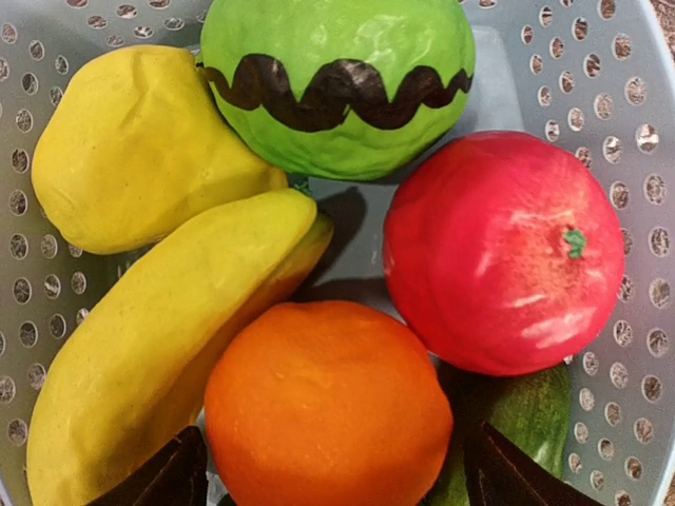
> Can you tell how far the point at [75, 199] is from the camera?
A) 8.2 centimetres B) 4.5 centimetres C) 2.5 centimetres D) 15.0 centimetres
A
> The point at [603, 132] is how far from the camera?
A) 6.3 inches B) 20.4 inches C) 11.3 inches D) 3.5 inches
D
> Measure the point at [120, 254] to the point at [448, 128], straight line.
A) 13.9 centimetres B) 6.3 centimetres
A
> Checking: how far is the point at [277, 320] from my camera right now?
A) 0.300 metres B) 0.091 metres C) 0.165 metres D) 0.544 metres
B
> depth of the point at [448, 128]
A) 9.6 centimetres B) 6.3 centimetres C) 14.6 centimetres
A
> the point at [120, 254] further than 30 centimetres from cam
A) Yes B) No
B
